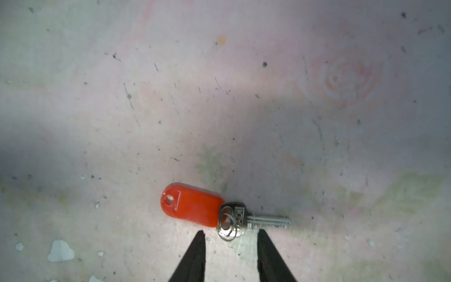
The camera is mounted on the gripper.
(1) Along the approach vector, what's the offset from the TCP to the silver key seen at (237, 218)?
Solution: Approx. 2.0 cm.
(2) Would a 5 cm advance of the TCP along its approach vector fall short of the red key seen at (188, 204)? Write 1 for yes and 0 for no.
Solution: 0
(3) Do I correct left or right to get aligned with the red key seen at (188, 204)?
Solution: It's left for the red key seen at (188, 204).
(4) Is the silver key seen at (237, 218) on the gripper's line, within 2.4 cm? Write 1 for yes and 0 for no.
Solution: 1
